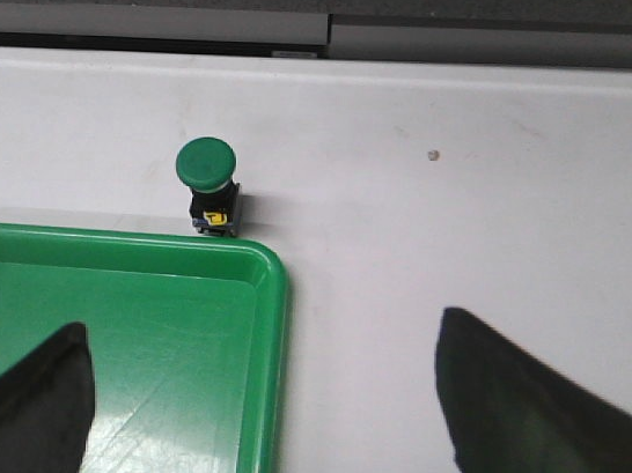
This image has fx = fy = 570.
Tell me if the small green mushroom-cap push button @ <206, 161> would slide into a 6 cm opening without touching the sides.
Yes.
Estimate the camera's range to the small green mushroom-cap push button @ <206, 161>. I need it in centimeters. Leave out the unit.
35.4
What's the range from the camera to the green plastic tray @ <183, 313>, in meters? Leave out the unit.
0.386
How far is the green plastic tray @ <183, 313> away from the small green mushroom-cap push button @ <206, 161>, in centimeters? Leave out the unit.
10.8
